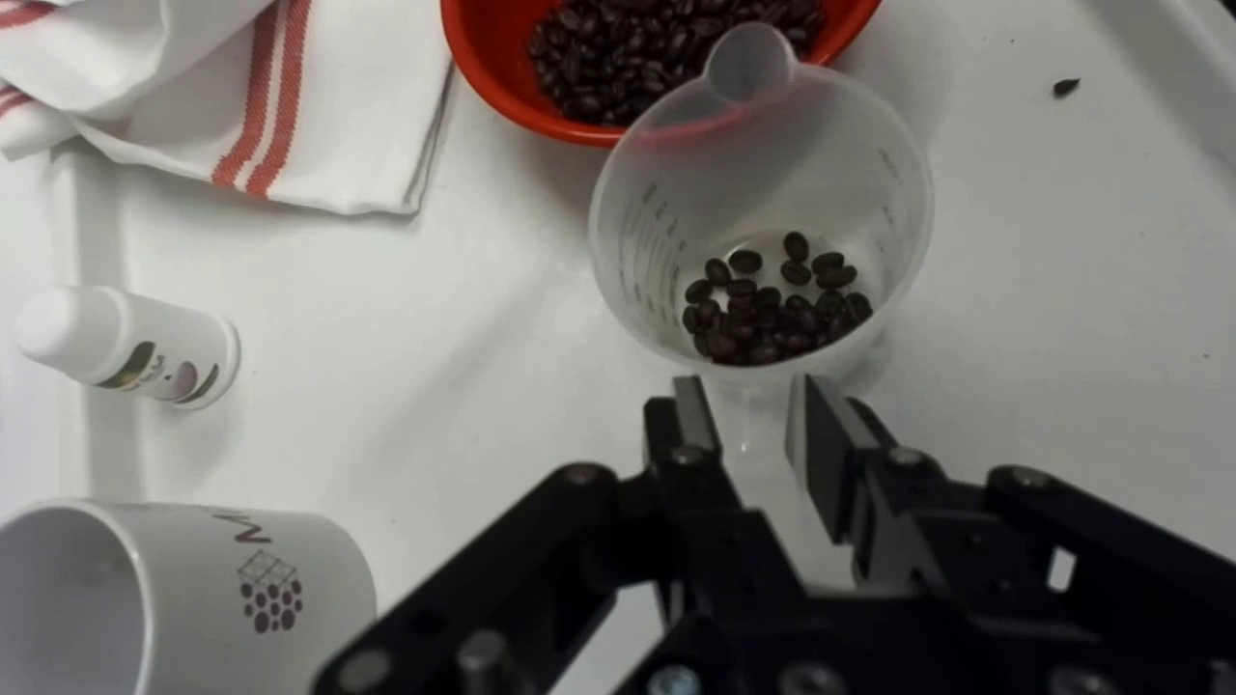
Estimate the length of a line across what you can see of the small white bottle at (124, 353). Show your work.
Actual span ≈ 3.7 cm
Endpoints: (115, 389), (139, 296)
Span in pixels = √((139 − 115)² + (389 − 296)²) = 96 px
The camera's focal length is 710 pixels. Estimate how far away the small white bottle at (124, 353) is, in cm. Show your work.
Distance from the camera = focal length × actual span / span in pixels = 710 × 3.7 / 96 = 27.4 cm
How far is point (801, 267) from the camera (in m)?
0.23
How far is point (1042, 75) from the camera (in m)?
0.26
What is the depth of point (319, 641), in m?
0.23
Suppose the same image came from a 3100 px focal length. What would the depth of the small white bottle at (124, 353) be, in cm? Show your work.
Distance from the camera = focal length × actual span / span in pixels = 3100 × 3.7 / 96 = 119.5 cm
